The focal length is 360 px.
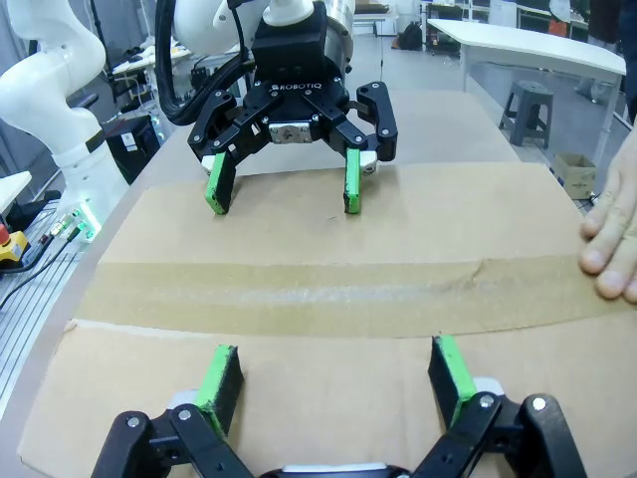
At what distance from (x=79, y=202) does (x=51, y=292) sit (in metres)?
0.184

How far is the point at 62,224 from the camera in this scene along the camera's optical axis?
2.026 feet

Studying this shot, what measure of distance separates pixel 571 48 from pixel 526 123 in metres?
0.897

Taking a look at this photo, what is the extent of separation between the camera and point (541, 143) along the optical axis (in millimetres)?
2028

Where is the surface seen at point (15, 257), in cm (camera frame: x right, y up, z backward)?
(-66.6, -1.6, -61.9)

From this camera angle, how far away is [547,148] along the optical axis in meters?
1.986

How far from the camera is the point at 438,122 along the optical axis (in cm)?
53.2

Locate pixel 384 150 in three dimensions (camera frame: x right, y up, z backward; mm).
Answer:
(48, 67, -236)

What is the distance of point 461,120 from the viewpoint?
0.525m

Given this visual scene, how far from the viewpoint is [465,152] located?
0.449 meters

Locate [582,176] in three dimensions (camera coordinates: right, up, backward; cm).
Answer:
(138.7, 37.8, -148.0)

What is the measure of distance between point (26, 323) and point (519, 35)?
1920 millimetres

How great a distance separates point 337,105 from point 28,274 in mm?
742

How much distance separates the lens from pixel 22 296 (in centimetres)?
56.2

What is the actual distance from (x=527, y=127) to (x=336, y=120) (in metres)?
2.403

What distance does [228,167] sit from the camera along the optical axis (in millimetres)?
256

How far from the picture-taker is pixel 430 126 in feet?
1.720

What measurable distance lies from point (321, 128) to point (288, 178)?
0.049m
